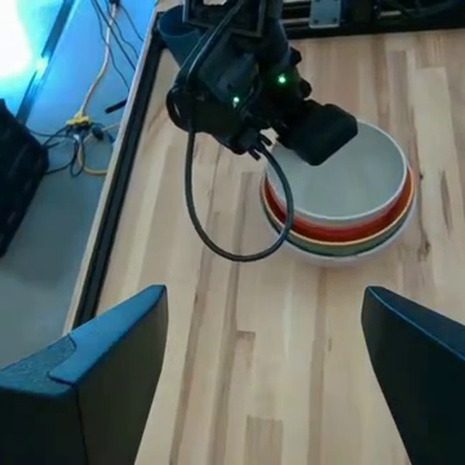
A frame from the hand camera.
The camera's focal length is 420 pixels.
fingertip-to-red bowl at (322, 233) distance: 36.5 cm
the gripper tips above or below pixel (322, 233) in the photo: below
